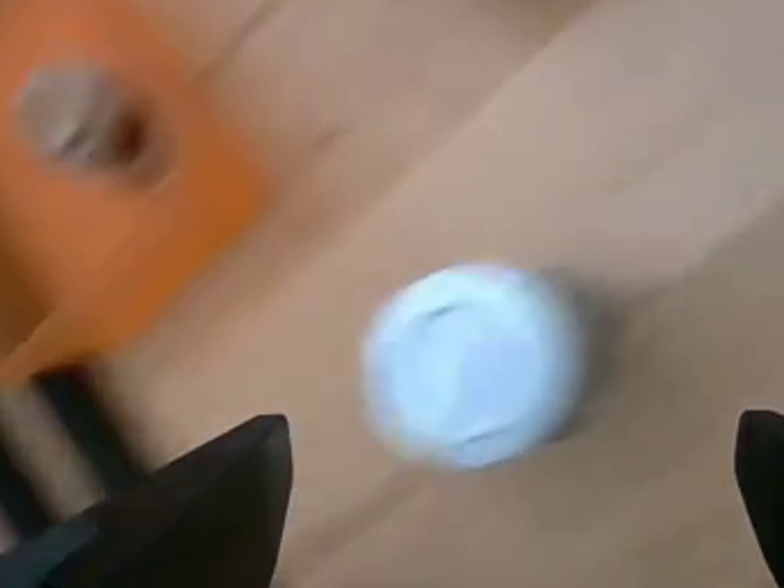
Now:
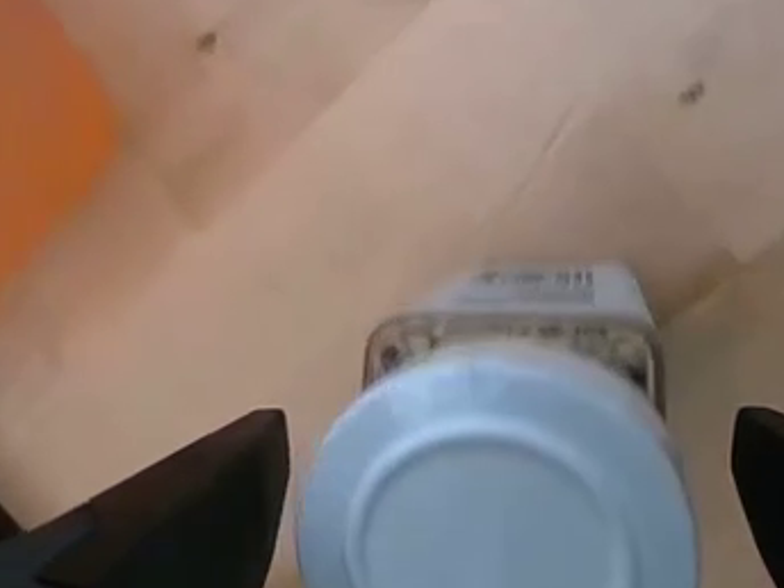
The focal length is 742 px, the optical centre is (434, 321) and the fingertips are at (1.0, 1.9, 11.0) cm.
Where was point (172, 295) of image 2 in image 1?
[284, 308]
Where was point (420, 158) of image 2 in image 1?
[460, 218]
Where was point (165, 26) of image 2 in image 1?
[303, 127]
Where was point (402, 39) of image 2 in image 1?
[454, 140]
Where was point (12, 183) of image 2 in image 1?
[197, 223]
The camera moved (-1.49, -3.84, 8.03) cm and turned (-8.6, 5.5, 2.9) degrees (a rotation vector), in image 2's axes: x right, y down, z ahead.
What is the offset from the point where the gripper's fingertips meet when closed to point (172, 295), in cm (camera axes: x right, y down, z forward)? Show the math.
Match in image 1: (284, 308)
Lens distortion: small
Without the rotation = (284, 308) rotated by (8.6, -5.5, -2.9) degrees = (202, 204)
Parallax in y = 204 - 295 = -91 px
Pixels from centre = 204 - 321 = -117 px
Depth = (focal length × move down - pixels from centre × move ahead) / parallax = (742 × (-3.84) - (-117) × 8.03) / (-91) = (-2849.28 - (-939.51)) / (-91) = -1909.77 / (-91) = 21.0 cm
Right of the camera = (x - centre x) × depth / focal length = (172 - 434) × 21.0 / 742 = -7.4 cm
Down from the camera = (y - centre y) × depth / focal length = (295 - 321) × 21.0 / 742 = -0.7 cm
From the fingertips = (right, down, depth) - fingertips = (-7.4, -0.7, 21.0) - (1.0, 1.9, 11.0) = (-8.4, -2.6, 10.0) cm
Between the fingers? no
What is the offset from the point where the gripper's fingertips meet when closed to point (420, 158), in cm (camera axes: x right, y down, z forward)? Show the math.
Match in image 1: (460, 218)
Lens distortion: small
Without the rotation = (460, 218) rotated by (8.6, -5.5, -2.9) degrees = (380, 101)
Parallax in y = 101 - 158 = -57 px
Pixels from centre = 101 - 321 = -220 px
Depth = (focal length × move down - pixels from centre × move ahead) / parallax = (742 × (-3.84) - (-220) × 8.03) / (-57) = (-2849.28 - (-1766.6)) / (-57) = -1082.68 / (-57) = 19.0 cm
Right of the camera = (x - centre x) × depth / focal length = (420 - 434) × 19.0 / 742 = -0.4 cm
Down from the camera = (y - centre y) × depth / focal length = (158 - 321) × 19.0 / 742 = -4.2 cm
From the fingertips = (right, down, depth) - fingertips = (-0.4, -4.2, 19.0) - (1.0, 1.9, 11.0) = (-1.4, -6.1, 8.0) cm
Between the fingers? no
